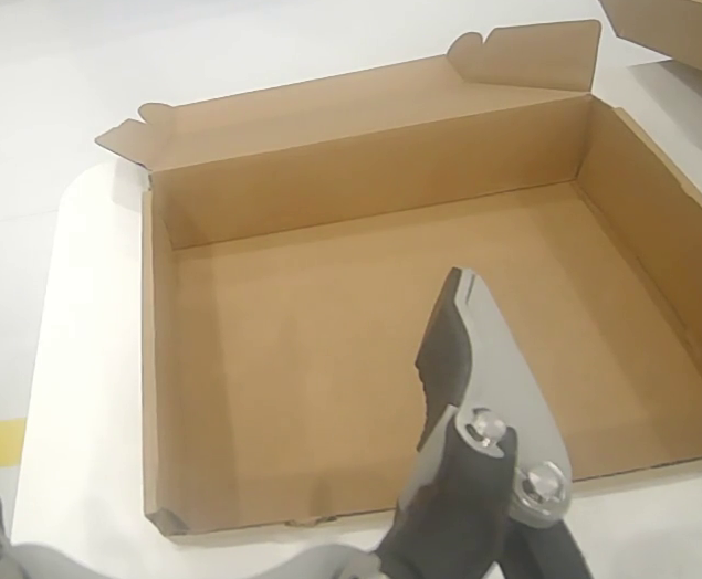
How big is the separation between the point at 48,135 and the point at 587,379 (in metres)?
1.789

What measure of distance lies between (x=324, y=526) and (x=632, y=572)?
144mm

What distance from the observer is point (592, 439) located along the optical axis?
0.329 m

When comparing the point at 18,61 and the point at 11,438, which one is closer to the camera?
the point at 11,438

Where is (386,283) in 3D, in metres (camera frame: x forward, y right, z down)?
(0.383, 0.023, -0.004)

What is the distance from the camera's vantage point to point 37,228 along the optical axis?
53.85 inches

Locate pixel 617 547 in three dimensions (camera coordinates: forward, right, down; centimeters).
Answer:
(30.1, 12.5, 12.4)

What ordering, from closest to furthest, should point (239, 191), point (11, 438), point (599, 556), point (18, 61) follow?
point (599, 556), point (239, 191), point (11, 438), point (18, 61)

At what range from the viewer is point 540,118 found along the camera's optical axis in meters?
0.401

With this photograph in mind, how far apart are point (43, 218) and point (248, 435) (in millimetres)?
1392

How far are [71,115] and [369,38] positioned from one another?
3.551 feet

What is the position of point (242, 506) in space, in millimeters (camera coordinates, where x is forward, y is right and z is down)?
(293, -58, 120)

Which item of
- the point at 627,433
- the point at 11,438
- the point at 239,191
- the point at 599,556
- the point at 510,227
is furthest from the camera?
the point at 11,438

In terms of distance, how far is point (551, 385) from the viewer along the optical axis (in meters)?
0.346

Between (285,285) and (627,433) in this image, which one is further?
(285,285)

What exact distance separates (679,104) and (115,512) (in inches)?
21.02

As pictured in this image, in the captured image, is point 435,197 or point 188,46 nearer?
point 435,197

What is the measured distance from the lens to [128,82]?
174.7 cm

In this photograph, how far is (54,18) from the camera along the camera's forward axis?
204.2 centimetres

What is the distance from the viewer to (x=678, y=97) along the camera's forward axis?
0.509 meters

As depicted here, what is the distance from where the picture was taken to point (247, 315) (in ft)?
1.188

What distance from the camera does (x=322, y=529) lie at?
0.953 feet

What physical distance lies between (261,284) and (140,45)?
6.323 ft
